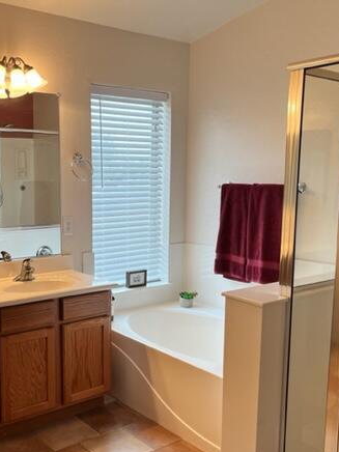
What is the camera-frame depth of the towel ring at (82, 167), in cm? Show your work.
Edge pixels: (80, 152), (80, 180)
True size parallel to the image plane ≈ 18.1 cm
Apparent size = 180 − 152 = 28 px
Focal length ≈ 490 px
Depth = focal length × true size / apparent size = 490 × 18.1 / 28 = 316.8 cm
